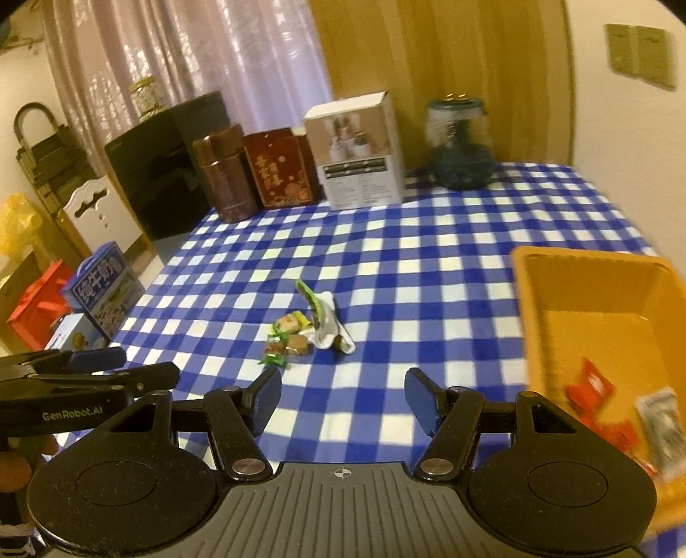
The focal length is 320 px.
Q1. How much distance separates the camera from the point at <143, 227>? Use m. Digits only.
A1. 0.921

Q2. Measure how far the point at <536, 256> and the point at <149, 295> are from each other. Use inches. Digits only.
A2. 22.9

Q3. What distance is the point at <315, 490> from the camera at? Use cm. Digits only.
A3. 5.1

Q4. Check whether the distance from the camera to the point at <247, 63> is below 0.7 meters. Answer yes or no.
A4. No.

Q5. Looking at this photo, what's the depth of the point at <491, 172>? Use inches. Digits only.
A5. 20.0

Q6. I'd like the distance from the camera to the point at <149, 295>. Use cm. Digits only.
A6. 50.2

